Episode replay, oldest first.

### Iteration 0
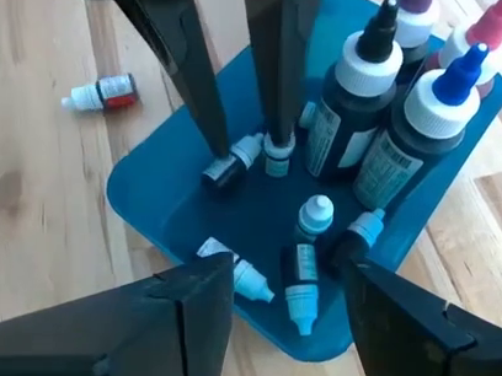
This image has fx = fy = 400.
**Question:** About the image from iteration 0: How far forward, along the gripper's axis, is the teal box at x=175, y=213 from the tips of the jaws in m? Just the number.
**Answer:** 0.128


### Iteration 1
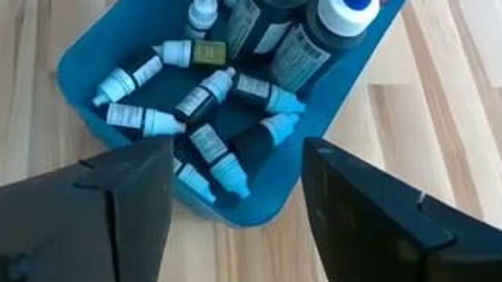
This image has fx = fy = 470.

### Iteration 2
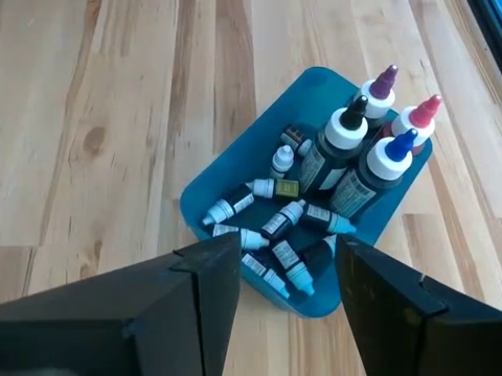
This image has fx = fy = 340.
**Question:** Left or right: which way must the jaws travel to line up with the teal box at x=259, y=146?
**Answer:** left

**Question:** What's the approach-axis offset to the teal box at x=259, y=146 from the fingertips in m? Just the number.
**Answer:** 0.195


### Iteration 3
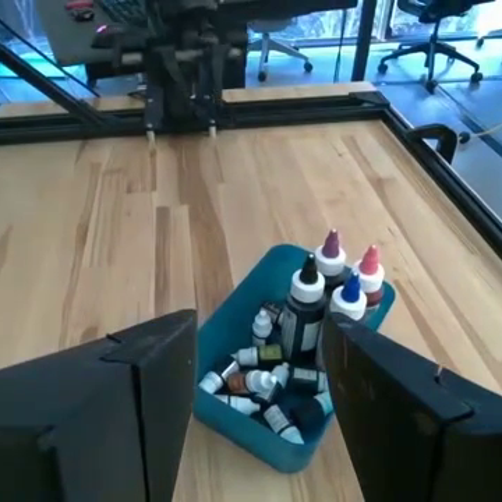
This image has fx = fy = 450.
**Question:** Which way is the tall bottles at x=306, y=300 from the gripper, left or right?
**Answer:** right

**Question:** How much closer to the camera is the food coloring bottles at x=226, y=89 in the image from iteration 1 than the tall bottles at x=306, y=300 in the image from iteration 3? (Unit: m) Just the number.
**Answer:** 0.089

